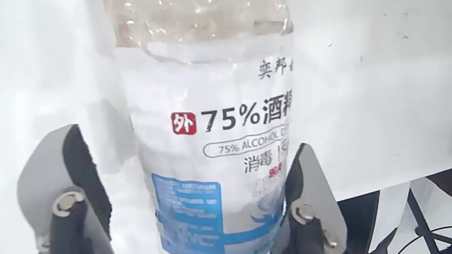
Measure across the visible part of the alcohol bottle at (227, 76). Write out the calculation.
Physical span ≈ 5.3 cm
Edge pixels: (118, 83), (292, 72)
Span in pixels = sqrt((292 - 118)^2 + (83 - 72)^2) = 174 px
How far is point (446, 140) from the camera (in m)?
0.187
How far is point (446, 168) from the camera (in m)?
0.204
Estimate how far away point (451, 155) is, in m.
0.197
